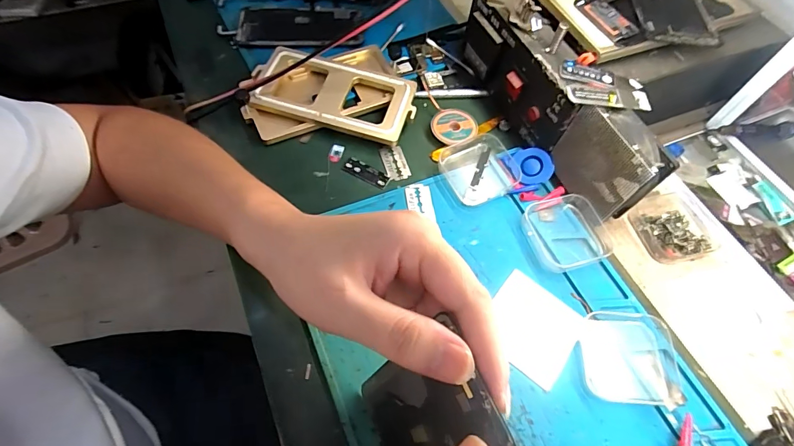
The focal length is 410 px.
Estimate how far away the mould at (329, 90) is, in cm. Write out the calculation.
Edge pixels: (242, 109), (416, 111)
True size ≈ 17.5 cm
Apparent size = sqrt((416 - 242)^2 + (111 - 109)^2) = 174 px
Depth = focal length * true size / apparent size = 410 * 17.5 / 174 = 41.2 cm
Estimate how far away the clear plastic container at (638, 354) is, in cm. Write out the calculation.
Edge pixels: (582, 361), (677, 361)
True size ≈ 7.0 cm
Apparent size = 677 - 582 = 95 px
Depth = focal length * true size / apparent size = 410 * 7.0 / 95 = 30.2 cm
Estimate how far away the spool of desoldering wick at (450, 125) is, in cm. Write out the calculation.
Edge pixels: (430, 127), (477, 127)
True size ≈ 4.8 cm
Apparent size = 477 - 430 = 47 px
Depth = focal length * true size / apparent size = 410 * 4.8 / 47 = 41.9 cm
